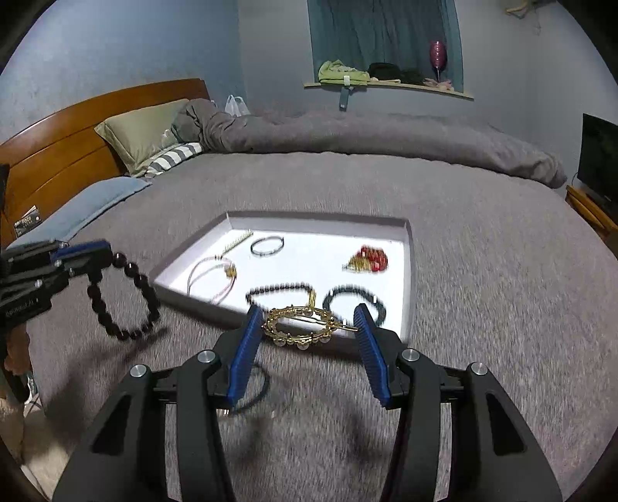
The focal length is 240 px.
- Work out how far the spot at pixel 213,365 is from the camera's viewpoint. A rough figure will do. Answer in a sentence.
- The depth is 3 in.
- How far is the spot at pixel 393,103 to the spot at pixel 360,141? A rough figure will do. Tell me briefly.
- Approximately 62 in.
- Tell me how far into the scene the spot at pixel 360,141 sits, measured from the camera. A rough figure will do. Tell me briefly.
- Somewhere near 29 in.
